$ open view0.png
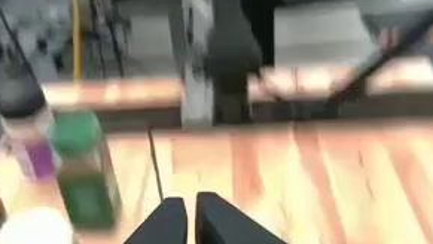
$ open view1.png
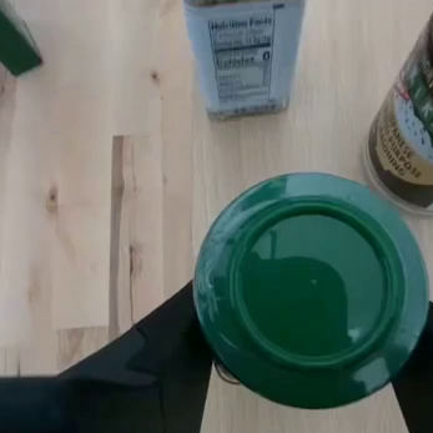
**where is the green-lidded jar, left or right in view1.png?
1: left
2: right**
2

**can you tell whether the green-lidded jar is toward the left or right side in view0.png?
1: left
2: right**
1

